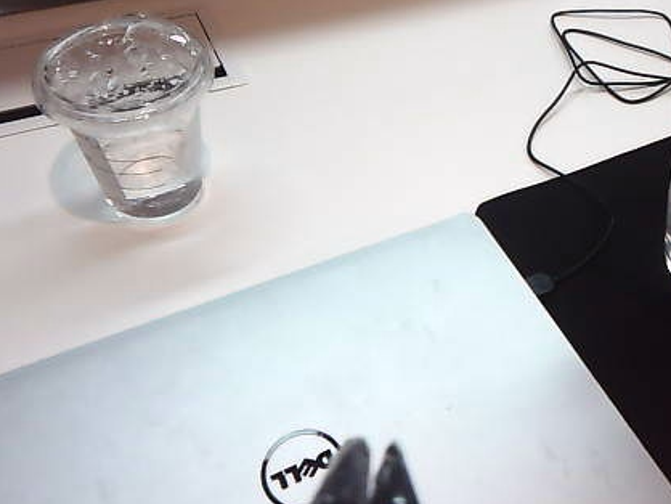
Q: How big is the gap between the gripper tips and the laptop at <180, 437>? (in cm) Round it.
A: 31
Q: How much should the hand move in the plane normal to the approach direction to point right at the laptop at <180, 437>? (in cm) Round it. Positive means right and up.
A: -12, -21
